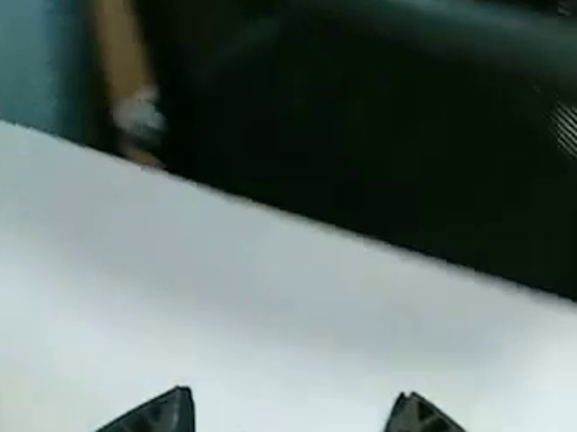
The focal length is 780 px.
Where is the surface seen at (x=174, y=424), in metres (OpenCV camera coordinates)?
(-0.018, 0.032, 0.118)

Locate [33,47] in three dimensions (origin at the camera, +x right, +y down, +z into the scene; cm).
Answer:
(-39.3, -25.9, 122.1)

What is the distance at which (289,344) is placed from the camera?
1.486ft

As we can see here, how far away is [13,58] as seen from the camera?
1189mm

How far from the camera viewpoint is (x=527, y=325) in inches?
19.05

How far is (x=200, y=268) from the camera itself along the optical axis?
1.589 feet

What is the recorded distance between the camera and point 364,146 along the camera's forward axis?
0.565 metres

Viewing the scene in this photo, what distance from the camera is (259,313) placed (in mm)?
466

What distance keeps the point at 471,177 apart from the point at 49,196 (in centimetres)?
28.8

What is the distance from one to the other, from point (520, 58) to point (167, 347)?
24.4 cm

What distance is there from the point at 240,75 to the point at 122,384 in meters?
0.245

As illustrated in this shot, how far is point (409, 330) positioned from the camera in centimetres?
47.1

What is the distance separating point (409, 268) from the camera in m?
0.505

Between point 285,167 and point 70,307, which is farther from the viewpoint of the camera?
point 285,167

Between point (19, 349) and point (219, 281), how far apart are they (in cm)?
12.5

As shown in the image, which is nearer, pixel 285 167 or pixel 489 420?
pixel 489 420

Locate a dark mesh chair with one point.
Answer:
(450, 70)
